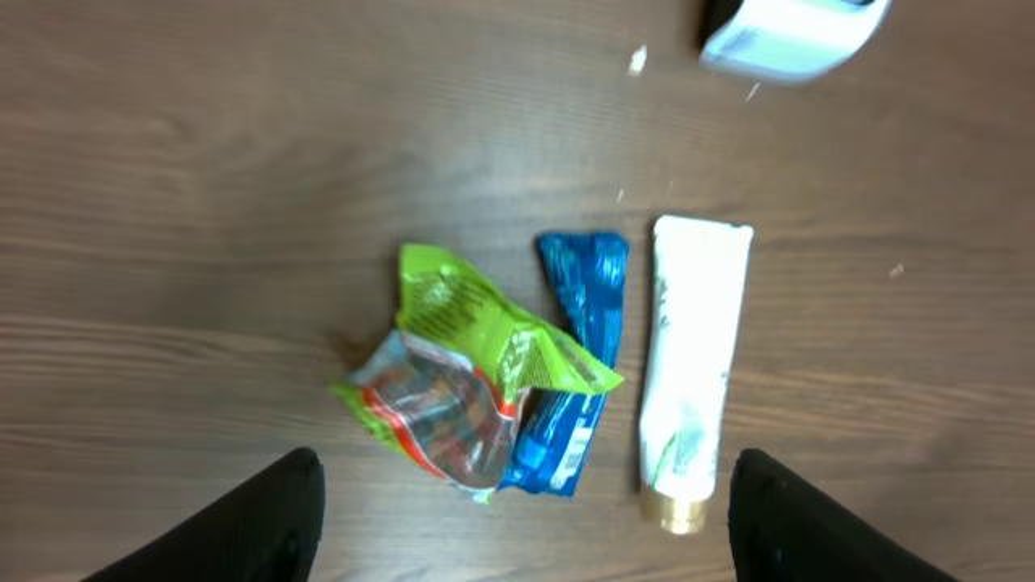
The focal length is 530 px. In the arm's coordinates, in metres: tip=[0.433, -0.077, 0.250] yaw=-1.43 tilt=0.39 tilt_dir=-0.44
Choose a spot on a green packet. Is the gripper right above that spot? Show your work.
Green packet: at (458, 312)
Spot straight below the gripper: (435, 302)
Error right in the image: about 0.012 m
Error up in the image: about -0.005 m
Image right, in the arm's axes = (cos(yaw), sin(yaw)) = (cos(-1.43), sin(-1.43)) = (0.140, -0.990)
Image up, in the arm's axes = (-sin(yaw), cos(yaw)) = (0.990, 0.140)
Move = error right * image right + error up * image up = 0.012 * (0.140, -0.990) + (-0.005) * (0.990, 0.140) = (-0.003, -0.013) m
Goal = tip + move = (0.433, -0.077) + (-0.003, -0.013) = (0.430, -0.090) m
Length of the move = sqrt((-0.003)^2 + (-0.013)^2) = 0.013 m
Lined up (within 0.02 m)? 0.013 < 0.02, so yes
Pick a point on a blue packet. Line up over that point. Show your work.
Blue packet: at (584, 257)
Spot straight below the gripper: (435, 302)
Error right in the image: about 0.096 m
Error up in the image: about 0.024 m
Image right, in the arm's axes = (cos(yaw), sin(yaw)) = (cos(-1.43), sin(-1.43)) = (0.140, -0.990)
Image up, in the arm's axes = (-sin(yaw), cos(yaw)) = (0.990, 0.140)
Move = error right * image right + error up * image up = 0.096 * (0.140, -0.990) + 0.024 * (0.990, 0.140) = (0.037, -0.092) m
Goal = tip + move = (0.433, -0.077) + (0.037, -0.092) = (0.470, -0.169) m
Length of the move = sqrt(0.037^2 + (-0.092)^2) = 0.099 m
Lined up before moving (within 0.02 m)? 0.099 >= 0.02, so no
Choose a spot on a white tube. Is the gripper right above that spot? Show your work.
White tube: at (702, 248)
Spot straight below the gripper: (435, 302)
Error right in the image: about 0.185 m
Error up in the image: about 0.030 m
Image right, in the arm's axes = (cos(yaw), sin(yaw)) = (cos(-1.43), sin(-1.43)) = (0.140, -0.990)
Image up, in the arm's axes = (-sin(yaw), cos(yaw)) = (0.990, 0.140)
Move = error right * image right + error up * image up = 0.185 * (0.140, -0.990) + 0.030 * (0.990, 0.140) = (0.056, -0.179) m
Goal = tip + move = (0.433, -0.077) + (0.056, -0.179) = (0.489, -0.256) m
Length of the move = sqrt(0.056^2 + (-0.179)^2) = 0.188 m
Lined up (within 0.02 m)? 0.188 >= 0.02, so no
